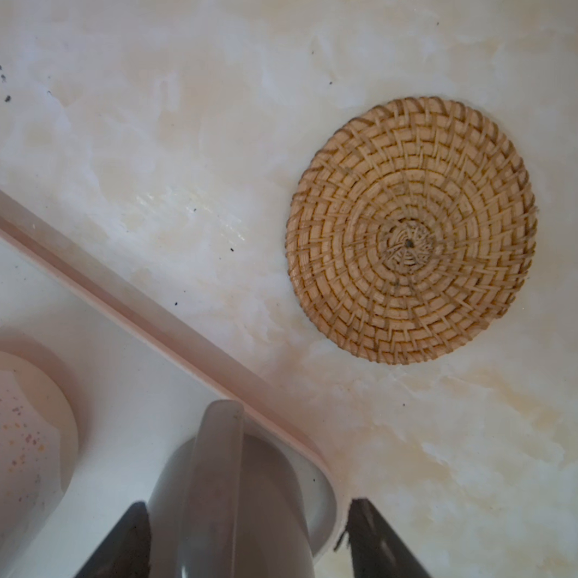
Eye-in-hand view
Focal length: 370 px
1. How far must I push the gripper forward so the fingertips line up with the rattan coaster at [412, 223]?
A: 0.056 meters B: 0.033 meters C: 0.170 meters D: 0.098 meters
D
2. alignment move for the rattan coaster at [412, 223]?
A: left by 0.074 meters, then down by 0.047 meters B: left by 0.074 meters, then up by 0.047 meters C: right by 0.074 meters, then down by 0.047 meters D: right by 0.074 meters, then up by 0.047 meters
D
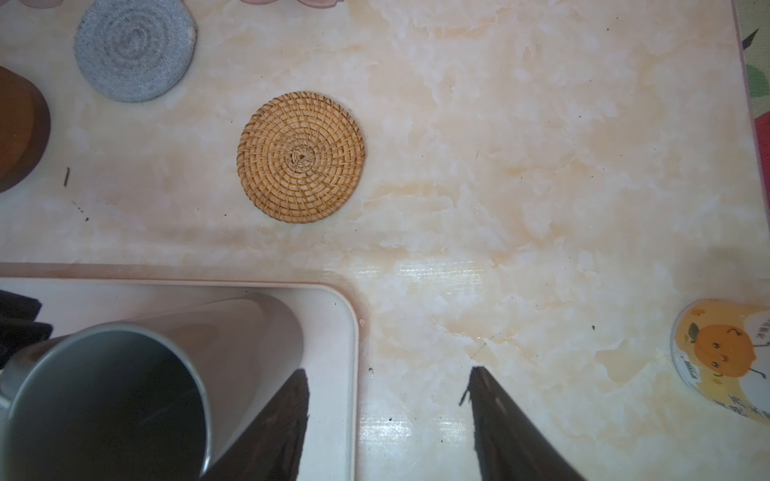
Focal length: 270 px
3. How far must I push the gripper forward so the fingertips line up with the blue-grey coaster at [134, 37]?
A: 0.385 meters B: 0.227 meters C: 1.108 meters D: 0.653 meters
B
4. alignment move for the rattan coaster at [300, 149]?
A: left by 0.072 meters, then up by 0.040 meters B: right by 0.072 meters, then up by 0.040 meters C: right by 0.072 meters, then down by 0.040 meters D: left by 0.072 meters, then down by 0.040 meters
A
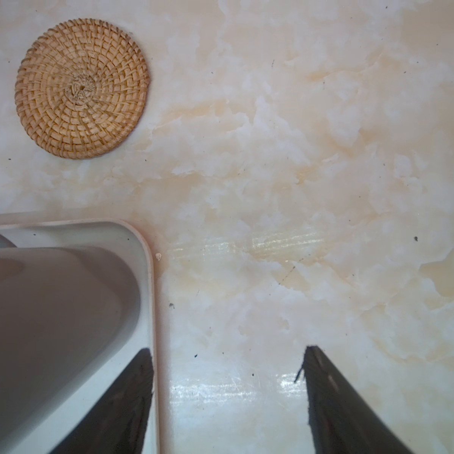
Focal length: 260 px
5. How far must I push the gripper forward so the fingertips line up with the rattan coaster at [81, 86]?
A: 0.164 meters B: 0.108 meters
A
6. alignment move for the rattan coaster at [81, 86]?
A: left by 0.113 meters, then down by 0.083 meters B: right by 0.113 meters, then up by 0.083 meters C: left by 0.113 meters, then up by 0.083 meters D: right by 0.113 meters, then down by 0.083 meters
C
